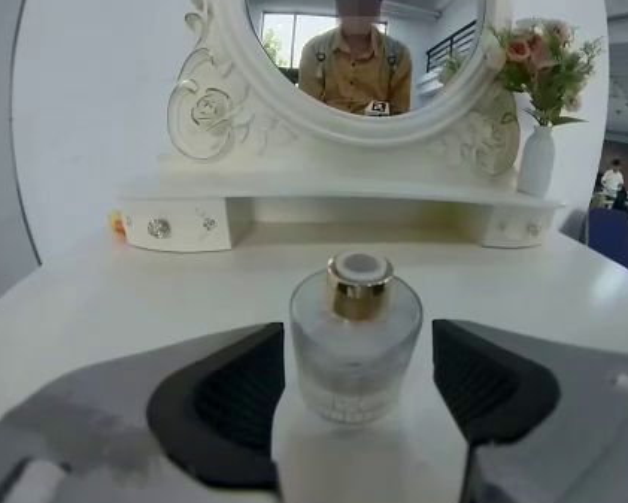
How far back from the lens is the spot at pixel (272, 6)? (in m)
2.48 metres.

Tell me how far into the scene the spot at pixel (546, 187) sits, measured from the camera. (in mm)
258 millimetres.

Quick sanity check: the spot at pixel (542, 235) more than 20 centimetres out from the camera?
Yes.

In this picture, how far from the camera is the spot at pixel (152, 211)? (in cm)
27 centimetres.

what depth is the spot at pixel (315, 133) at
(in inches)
13 inches.

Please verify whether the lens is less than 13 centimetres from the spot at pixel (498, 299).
No.

